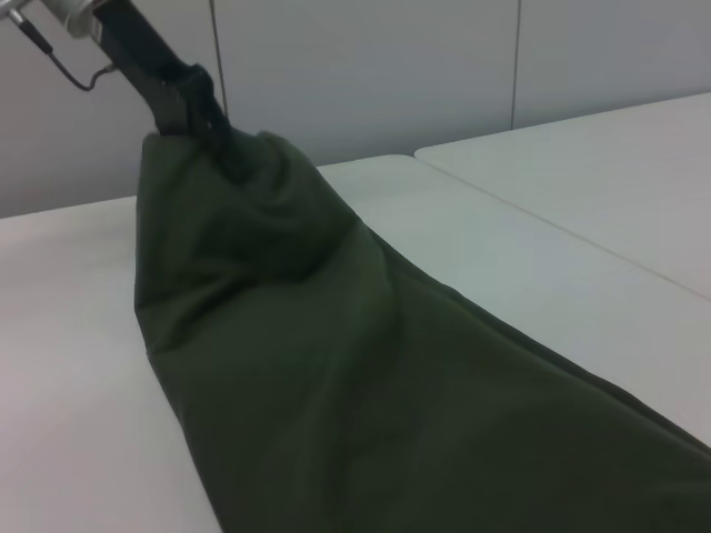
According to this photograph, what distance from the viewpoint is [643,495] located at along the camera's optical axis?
1.024ft

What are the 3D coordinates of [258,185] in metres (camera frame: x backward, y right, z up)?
(-0.552, -0.085, 0.068)

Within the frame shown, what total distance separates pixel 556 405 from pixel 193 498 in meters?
0.197

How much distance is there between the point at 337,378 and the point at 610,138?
0.606 m

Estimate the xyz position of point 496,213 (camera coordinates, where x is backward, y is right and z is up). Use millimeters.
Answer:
(-647, 129, 52)

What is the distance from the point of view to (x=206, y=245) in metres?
0.512

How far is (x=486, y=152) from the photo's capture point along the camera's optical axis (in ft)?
2.733

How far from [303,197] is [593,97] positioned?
598 mm

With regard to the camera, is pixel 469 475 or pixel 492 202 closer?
pixel 469 475

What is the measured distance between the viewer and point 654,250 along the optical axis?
55.4 cm

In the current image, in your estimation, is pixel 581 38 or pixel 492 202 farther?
pixel 581 38

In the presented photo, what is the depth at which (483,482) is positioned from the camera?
324mm

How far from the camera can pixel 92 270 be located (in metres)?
0.575

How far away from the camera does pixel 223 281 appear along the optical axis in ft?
1.654

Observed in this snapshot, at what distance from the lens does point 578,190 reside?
69.4 centimetres

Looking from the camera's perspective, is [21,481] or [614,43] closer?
[21,481]

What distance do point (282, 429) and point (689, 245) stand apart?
38.3 cm
